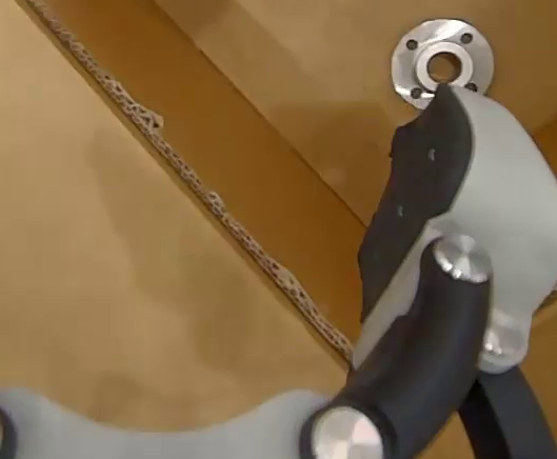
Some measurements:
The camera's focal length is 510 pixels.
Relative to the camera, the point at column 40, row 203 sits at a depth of 8.1 inches.
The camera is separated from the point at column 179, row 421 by 8.9 inches.
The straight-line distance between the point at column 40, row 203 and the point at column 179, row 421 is 4.2 inches.
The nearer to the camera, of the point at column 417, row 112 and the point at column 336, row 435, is the point at column 336, row 435.
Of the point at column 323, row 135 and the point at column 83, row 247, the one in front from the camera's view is the point at column 83, row 247.
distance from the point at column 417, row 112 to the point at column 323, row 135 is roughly 2.4 inches
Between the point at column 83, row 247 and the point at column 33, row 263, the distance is 0.9 inches.
